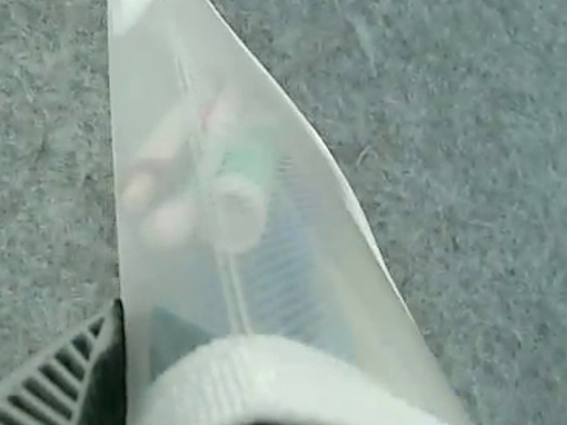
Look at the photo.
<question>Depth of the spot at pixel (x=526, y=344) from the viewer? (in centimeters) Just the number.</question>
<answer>33.8</answer>
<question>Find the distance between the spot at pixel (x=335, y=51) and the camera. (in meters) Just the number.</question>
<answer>0.330</answer>
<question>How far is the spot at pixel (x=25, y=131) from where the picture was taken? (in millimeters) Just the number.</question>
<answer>250</answer>
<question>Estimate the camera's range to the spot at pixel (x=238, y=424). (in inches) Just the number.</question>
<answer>3.8</answer>
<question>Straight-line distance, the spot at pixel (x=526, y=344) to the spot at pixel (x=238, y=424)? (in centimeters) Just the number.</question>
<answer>27.0</answer>
